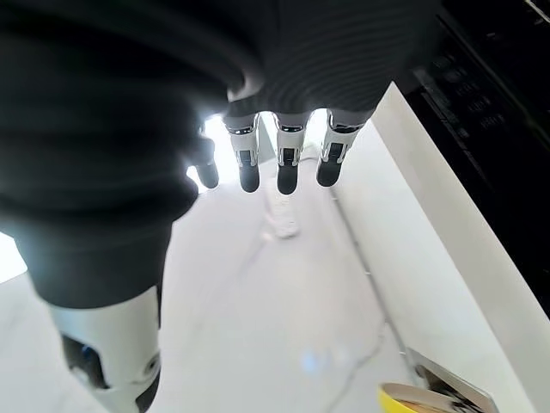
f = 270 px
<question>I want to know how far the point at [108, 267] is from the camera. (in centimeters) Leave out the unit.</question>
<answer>5.7</answer>
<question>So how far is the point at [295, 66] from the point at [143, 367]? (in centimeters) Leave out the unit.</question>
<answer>9.3</answer>
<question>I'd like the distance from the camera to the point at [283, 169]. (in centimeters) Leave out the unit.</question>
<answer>20.3</answer>
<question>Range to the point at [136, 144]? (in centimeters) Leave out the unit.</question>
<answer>5.0</answer>
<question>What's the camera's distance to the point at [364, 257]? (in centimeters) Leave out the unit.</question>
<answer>48.4</answer>
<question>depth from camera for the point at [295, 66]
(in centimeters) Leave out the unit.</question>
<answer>7.5</answer>
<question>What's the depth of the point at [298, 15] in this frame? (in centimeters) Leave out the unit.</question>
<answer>6.1</answer>
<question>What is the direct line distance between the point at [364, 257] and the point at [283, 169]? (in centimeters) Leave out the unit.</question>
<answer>34.3</answer>
